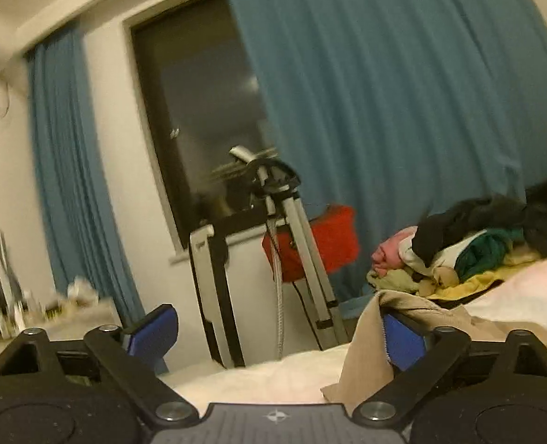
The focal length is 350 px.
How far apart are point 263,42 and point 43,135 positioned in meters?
1.255

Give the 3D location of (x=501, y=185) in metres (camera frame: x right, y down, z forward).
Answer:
(0.982, -0.158, 1.252)

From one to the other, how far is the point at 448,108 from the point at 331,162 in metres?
0.601

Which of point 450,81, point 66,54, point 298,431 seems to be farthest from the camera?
point 66,54

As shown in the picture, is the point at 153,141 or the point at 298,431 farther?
the point at 153,141

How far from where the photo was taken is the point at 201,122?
1.590 meters

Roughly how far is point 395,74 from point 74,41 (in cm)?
172.6

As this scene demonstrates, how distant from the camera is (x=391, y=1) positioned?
1.372 meters

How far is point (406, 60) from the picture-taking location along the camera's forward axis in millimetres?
1368

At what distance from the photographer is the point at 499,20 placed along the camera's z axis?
1269 mm

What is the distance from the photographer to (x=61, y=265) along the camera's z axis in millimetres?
1570

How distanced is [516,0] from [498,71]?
532 mm

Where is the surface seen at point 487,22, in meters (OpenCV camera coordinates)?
(1.087, -1.021, 1.292)

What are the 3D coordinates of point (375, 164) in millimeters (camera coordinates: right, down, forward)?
(421, -236, 1377)

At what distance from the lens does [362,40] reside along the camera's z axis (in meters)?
1.399

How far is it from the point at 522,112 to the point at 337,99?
90.3 cm

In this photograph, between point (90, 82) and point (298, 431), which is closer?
point (298, 431)

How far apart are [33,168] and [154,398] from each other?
6.845ft

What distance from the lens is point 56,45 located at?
1.541 m

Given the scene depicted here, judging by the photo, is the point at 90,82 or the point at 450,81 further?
the point at 90,82

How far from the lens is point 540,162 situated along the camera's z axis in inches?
48.60

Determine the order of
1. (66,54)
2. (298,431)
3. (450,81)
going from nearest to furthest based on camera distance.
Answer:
1. (298,431)
2. (450,81)
3. (66,54)

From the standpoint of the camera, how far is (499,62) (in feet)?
4.230
